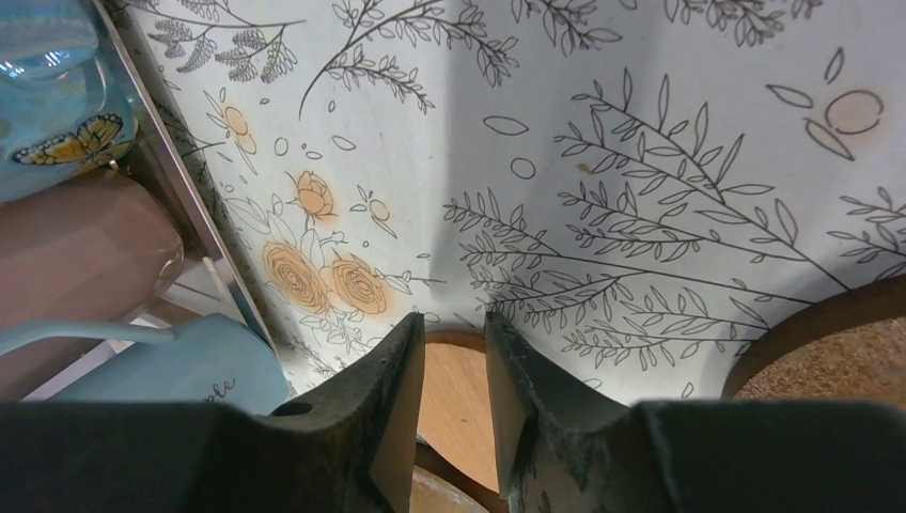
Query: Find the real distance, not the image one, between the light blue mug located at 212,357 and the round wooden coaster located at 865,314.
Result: 0.224 meters
